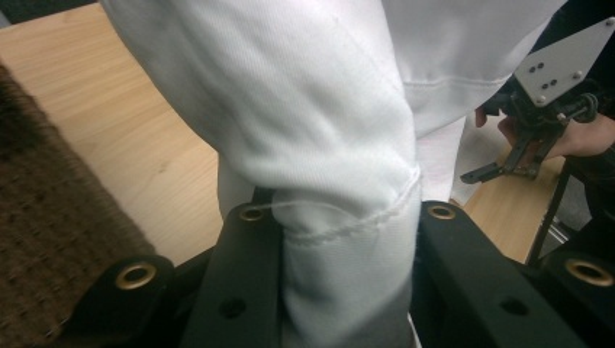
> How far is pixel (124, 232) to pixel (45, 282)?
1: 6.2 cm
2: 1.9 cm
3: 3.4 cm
1
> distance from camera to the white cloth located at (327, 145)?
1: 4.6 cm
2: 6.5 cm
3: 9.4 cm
2
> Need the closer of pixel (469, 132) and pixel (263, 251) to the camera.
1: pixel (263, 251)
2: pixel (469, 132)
1
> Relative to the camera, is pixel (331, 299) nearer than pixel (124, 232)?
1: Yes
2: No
1
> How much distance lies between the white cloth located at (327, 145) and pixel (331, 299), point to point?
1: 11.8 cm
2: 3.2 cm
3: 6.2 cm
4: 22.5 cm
2
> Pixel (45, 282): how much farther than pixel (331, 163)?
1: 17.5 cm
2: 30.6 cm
1
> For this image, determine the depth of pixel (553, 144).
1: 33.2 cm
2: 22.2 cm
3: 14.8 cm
1
